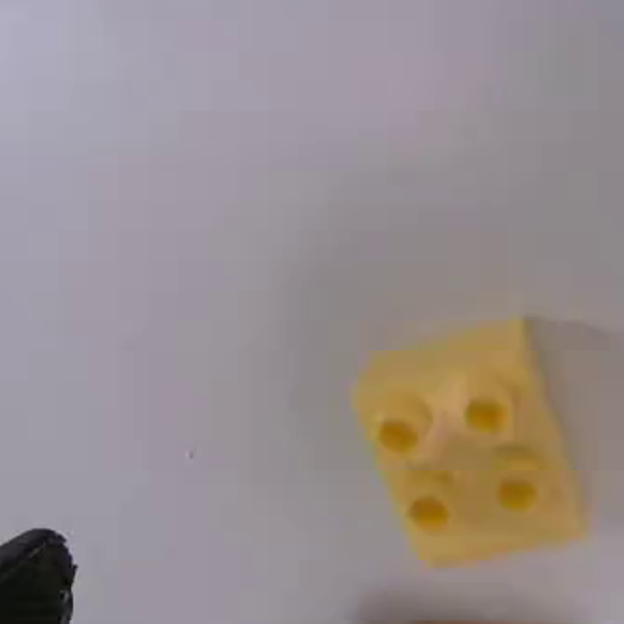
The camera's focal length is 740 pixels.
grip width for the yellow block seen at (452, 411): 33 millimeters
